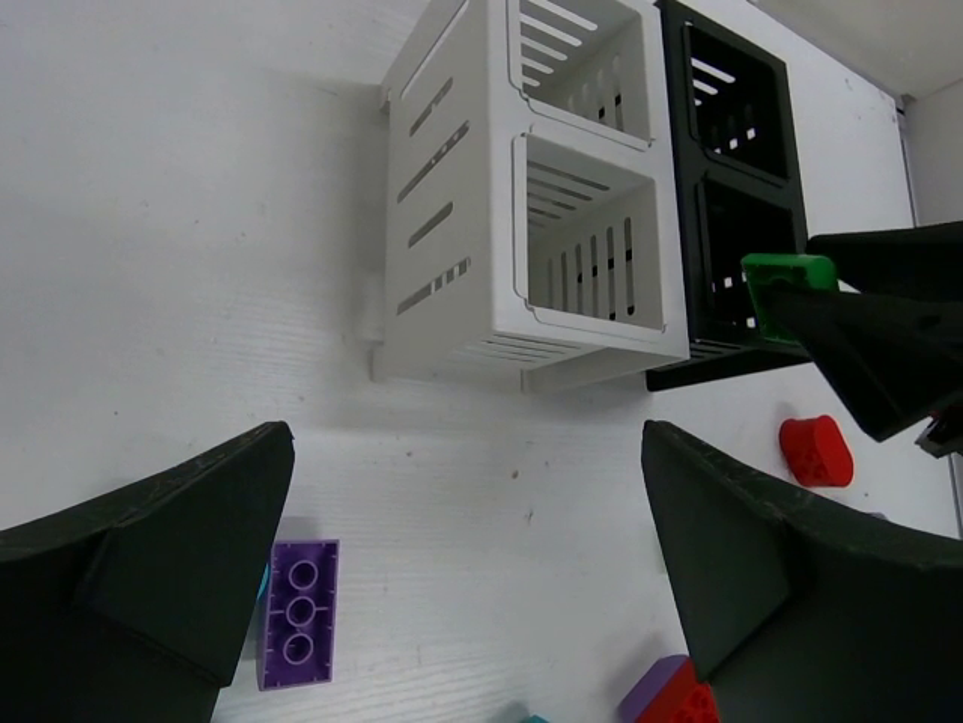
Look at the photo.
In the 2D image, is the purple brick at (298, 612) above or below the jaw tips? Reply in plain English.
The purple brick at (298, 612) appears below the jaw tips in the 2D image.
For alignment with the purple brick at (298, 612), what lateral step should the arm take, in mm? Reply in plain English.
Lining my fingers up with the purple brick at (298, 612) takes a sideways move of 82 mm to the left.
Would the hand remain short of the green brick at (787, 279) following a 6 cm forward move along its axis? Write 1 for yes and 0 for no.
1
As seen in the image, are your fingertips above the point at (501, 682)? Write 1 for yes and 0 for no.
1.
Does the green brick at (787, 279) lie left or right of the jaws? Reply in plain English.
Relative to my fingers, the green brick at (787, 279) is on my right.
